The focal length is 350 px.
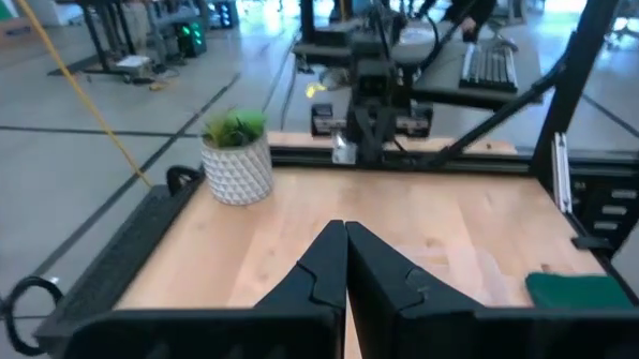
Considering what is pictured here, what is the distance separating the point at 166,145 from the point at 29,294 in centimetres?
141.4

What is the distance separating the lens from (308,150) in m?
0.827

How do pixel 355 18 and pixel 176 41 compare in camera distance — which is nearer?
pixel 355 18

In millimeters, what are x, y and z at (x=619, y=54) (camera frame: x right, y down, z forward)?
(3735, -1564, 4323)

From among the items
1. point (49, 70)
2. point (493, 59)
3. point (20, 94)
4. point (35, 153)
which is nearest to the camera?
point (493, 59)

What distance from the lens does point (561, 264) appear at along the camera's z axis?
0.544 m

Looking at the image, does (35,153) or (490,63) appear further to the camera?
(35,153)

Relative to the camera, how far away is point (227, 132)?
24.50 inches

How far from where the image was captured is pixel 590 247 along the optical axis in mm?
568

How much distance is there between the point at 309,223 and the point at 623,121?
3395 millimetres

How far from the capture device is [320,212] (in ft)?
2.163

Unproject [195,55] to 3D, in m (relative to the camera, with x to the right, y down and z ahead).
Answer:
(-1.709, -1.714, 4.742)

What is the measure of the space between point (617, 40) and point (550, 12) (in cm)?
130.2

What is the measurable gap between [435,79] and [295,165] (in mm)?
574

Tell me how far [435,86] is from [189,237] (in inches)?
31.85

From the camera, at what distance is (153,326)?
0.035 meters

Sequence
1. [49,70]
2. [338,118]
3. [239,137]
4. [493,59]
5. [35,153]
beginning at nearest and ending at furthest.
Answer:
[338,118], [239,137], [493,59], [35,153], [49,70]

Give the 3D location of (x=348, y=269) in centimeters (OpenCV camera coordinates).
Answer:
(0.7, 2.2, 8.7)

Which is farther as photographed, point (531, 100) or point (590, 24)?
point (531, 100)

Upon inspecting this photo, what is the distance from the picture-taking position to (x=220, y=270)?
54.6 cm

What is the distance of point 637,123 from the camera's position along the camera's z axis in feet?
9.203

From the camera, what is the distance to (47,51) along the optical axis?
5110 millimetres

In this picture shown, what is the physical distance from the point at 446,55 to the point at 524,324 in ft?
4.632
